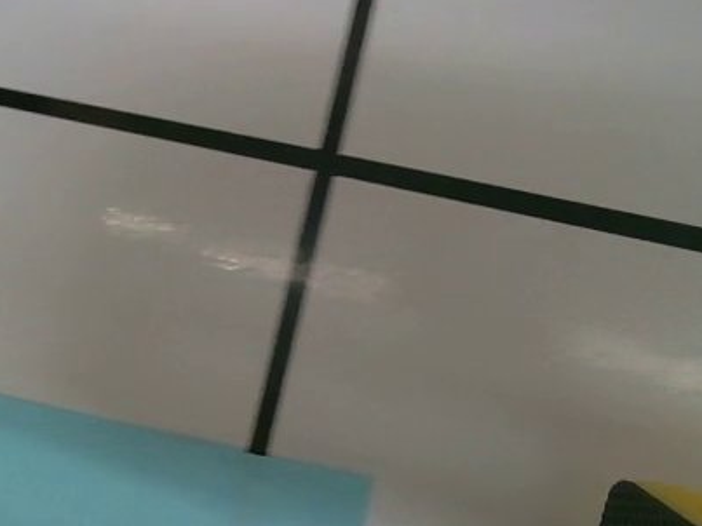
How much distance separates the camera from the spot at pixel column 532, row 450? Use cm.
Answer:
The spot at pixel column 532, row 450 sits about 11.9 cm away.
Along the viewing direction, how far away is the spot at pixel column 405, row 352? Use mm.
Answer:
Close to 123 mm.
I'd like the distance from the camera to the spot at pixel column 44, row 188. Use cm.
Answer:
Somewhere near 13.4 cm.
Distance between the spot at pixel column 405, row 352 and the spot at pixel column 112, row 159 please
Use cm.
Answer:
6.8 cm
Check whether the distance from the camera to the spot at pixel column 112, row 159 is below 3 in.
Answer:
No
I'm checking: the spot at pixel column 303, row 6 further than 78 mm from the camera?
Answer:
Yes
